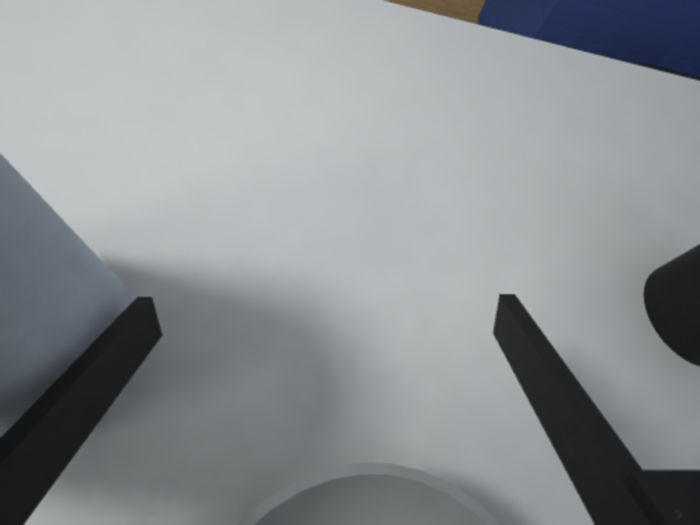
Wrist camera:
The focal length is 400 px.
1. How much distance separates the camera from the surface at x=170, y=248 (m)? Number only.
0.158
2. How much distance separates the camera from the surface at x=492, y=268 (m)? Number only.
0.183
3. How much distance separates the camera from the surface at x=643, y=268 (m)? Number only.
0.200
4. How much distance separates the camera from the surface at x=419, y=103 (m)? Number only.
0.217
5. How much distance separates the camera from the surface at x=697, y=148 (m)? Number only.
0.247
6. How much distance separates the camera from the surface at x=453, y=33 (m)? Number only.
0.247
